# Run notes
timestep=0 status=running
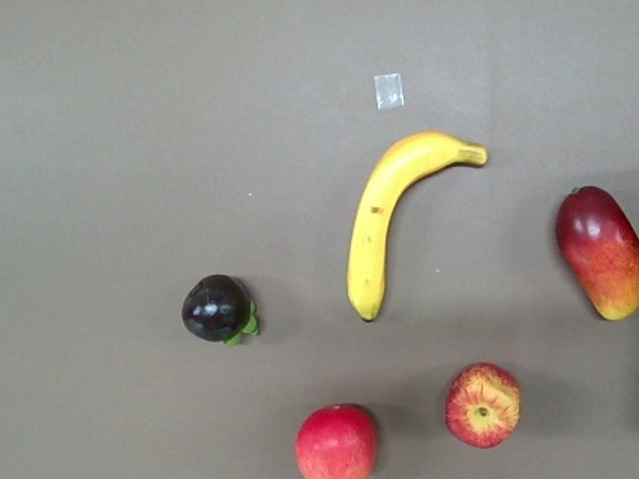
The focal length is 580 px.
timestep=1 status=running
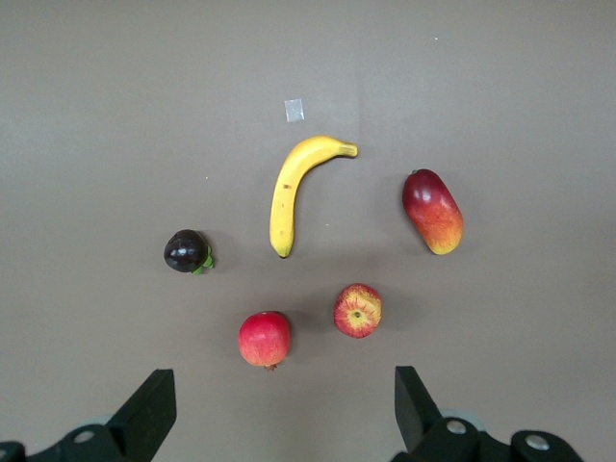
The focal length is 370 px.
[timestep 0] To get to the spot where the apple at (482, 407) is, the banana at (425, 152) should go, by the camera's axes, 0.050 m to the right, 0.222 m down and 0.002 m forward.
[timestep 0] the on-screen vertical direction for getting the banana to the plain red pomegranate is down
